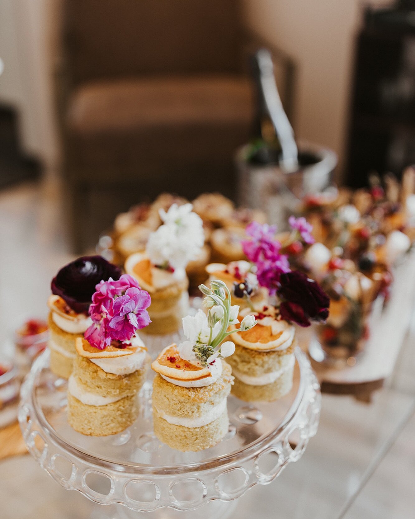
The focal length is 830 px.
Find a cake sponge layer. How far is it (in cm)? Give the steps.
Position in the image: (190, 396)
Edge pixels: (152, 403), (230, 388)
Size in pixels = √((230 - 152)² + (403 - 388)²) = 79 px
True size ≈ 5.9 cm
Distance from the camera = focal length × true size / size in pixels = 830 × 5.9 / 79 = 62.0 cm
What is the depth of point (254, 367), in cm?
66.5
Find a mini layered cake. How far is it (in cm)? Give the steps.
Position in the image: (196, 377)
Edge pixels: (178, 448), (221, 282)
Size in pixels = √((221 - 178)² + (448 - 282)²) = 171 px
True size ≈ 12.7 cm
Distance from the camera = focal length × true size / size in pixels = 830 × 12.7 / 171 = 61.6 cm
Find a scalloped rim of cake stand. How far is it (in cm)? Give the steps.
Position in the image: (164, 474)
Edge pixels: (35, 458), (305, 445)
Size in pixels = √((305 - 35)² + (458 - 445)²) = 270 px
True size ≈ 20.7 cm
Distance from the camera = focal length × true size / size in pixels = 830 × 20.7 / 270 = 63.6 cm
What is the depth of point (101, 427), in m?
0.649
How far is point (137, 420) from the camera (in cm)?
67.4
